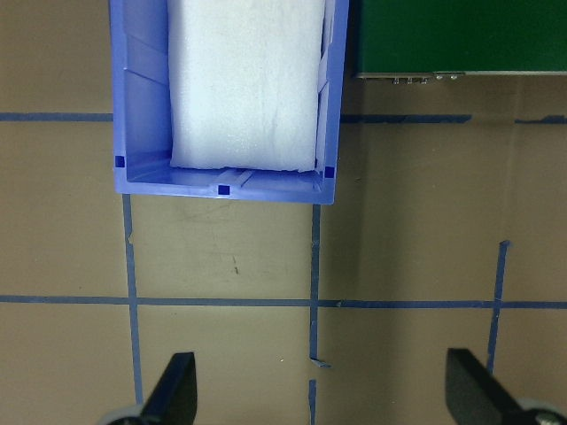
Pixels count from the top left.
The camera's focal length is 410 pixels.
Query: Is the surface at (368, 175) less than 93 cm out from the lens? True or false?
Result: true
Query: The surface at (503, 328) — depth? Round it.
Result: 55 cm
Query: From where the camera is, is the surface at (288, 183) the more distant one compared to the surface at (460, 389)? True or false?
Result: true
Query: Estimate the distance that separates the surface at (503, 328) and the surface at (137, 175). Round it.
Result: 50 cm
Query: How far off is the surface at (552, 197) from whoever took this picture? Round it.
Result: 51 cm
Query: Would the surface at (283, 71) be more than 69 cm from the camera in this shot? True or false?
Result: false
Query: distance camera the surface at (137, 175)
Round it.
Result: 40 cm
